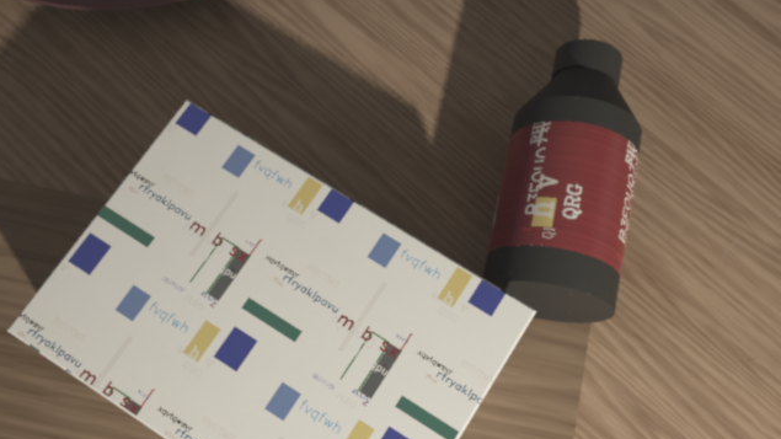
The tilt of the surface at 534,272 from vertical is 68°.
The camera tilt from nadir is 20°.
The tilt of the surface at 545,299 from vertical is 0°.
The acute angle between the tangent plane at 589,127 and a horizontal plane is 3°.
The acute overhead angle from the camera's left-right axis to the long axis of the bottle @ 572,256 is 78°.
